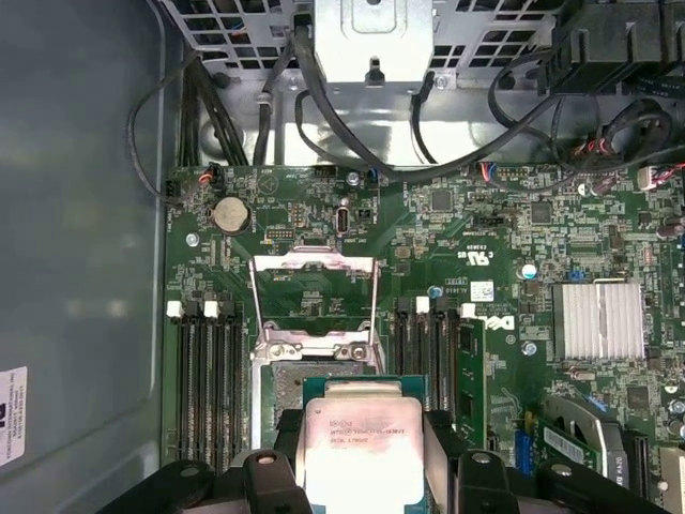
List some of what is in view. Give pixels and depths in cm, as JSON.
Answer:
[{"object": "cpu cover", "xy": [317, 291], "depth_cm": 24.6}]

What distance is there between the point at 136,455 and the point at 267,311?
0.330ft

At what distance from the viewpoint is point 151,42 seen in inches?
9.34

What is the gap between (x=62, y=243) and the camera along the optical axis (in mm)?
161

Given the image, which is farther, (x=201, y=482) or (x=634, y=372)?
(x=634, y=372)

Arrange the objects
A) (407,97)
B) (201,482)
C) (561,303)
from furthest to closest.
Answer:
(407,97) → (561,303) → (201,482)

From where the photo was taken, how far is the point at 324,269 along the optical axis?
247 mm

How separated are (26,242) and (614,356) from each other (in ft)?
0.92

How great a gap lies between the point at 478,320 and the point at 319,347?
87 mm

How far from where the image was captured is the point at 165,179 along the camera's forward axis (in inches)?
9.80

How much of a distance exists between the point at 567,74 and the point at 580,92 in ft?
0.08

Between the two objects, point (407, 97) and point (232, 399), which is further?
point (407, 97)

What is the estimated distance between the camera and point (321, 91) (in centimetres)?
18.6

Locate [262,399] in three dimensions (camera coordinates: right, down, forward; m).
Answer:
(-0.044, 0.078, 0.240)

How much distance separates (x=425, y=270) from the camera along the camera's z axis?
0.807 feet

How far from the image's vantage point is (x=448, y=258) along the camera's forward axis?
246 millimetres

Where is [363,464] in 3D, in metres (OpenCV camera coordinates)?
(0.008, 0.073, 0.153)

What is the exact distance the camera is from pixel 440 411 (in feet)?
0.50
